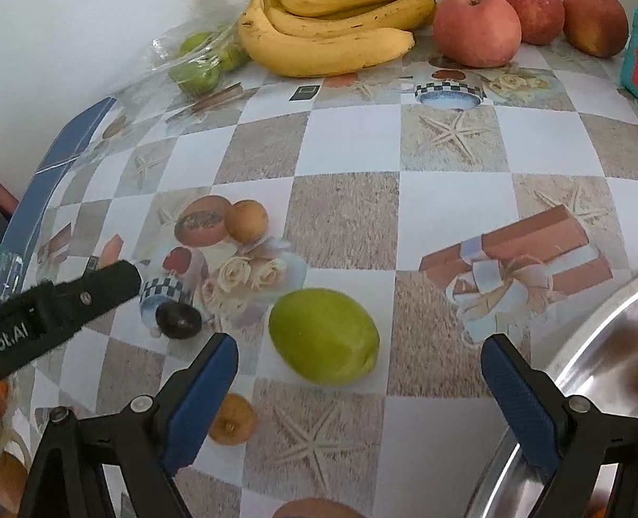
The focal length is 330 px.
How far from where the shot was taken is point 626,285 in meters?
0.087

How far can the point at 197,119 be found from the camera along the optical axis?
27.7 cm

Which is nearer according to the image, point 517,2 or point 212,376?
point 212,376

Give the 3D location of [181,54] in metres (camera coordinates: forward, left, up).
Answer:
(0.335, 0.188, 0.261)

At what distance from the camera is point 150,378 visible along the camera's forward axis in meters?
0.177

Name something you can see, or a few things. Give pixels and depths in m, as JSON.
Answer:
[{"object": "metal bowl", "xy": [617, 317], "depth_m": 0.086}, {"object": "green fruit", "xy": [324, 336], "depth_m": 0.121}, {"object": "dark fruit", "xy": [179, 320], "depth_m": 0.165}]

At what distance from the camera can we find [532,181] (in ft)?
0.498

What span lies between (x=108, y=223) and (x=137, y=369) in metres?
0.149

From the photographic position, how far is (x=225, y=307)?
0.593 feet

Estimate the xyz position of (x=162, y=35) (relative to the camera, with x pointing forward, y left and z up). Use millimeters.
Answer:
(343, 237, 312)

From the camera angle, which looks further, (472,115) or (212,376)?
(472,115)

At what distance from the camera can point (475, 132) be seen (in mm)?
177

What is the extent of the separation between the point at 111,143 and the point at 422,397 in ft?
1.392

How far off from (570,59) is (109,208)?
457 millimetres

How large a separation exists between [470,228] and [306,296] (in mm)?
91

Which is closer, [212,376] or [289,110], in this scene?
[212,376]

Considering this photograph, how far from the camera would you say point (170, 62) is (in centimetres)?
26.1

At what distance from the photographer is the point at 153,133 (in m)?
0.295
